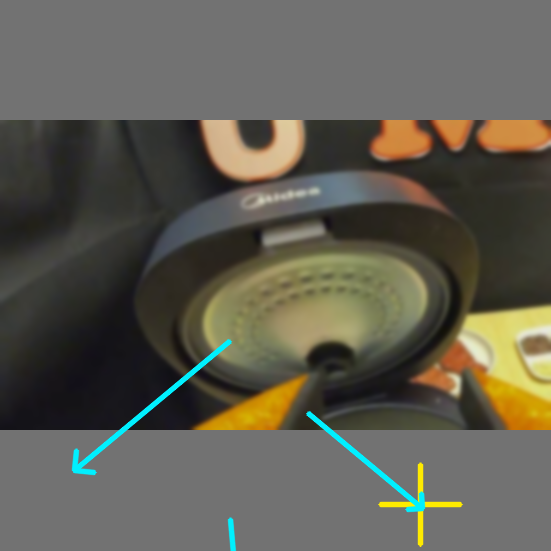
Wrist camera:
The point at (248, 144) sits 27.6 inches from the camera.
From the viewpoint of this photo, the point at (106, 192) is 29.6 inches away.
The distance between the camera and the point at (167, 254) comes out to 6.4 inches.
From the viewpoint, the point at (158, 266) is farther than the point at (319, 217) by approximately 1.1 inches.
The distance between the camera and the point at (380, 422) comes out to 11.9 inches.
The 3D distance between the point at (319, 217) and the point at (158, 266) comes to 3.5 inches.
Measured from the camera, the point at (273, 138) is 26.0 inches away.
